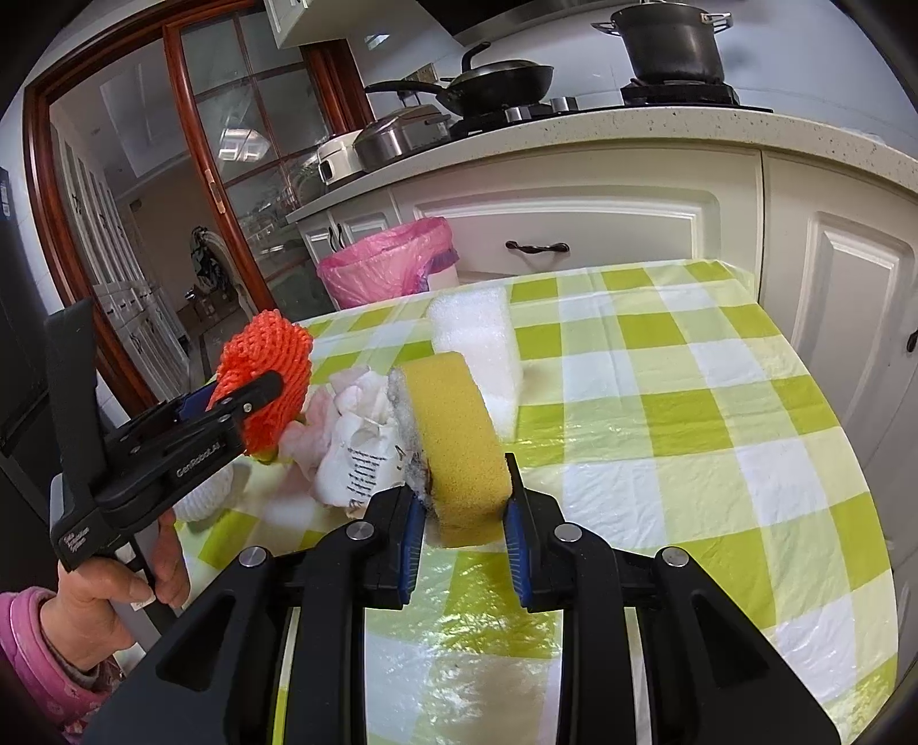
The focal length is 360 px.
How long would the yellow sponge located at (470,477) be if I held it up to a ruler, in centimetres? -> 6.8
Ignore everything else; how wide is the yellow sponge located at (470,477), in centimetres? -> 2.2
